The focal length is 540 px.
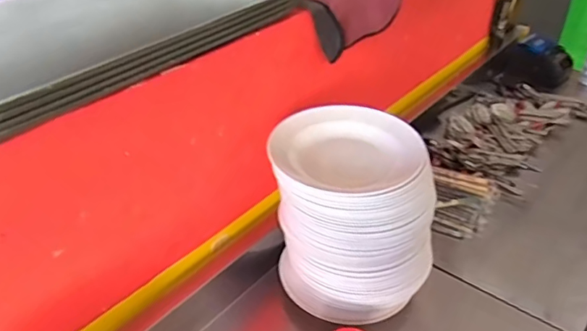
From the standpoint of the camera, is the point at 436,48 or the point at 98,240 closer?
the point at 98,240

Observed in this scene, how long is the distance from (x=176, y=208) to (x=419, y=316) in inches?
16.99

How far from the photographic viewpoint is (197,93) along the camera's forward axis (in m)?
0.72

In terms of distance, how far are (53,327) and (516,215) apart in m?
0.90

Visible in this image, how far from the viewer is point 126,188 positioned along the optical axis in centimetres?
68.4

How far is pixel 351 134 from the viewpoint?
83.8 cm

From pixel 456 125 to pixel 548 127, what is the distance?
25.6 centimetres

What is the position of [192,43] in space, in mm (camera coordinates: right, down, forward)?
(-124, -149, 664)

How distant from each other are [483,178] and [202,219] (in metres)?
0.63

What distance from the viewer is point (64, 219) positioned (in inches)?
24.61

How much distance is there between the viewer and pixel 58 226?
62.2cm

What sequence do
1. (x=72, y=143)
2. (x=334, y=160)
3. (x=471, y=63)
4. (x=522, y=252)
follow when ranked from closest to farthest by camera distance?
1. (x=72, y=143)
2. (x=334, y=160)
3. (x=522, y=252)
4. (x=471, y=63)

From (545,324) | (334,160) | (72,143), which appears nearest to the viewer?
(72,143)

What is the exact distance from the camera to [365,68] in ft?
5.02

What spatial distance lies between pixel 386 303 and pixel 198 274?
1.042 feet

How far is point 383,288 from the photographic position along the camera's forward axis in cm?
76.9

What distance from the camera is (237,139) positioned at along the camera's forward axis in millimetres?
835

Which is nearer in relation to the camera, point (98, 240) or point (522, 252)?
point (98, 240)

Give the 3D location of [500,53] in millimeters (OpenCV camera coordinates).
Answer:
(628, -340, 1648)

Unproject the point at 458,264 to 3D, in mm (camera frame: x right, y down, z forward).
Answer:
(309, 184, 1003)

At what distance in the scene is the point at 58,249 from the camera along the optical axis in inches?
25.10

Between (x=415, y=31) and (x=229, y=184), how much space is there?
0.85 meters

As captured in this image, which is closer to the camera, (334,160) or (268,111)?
(334,160)
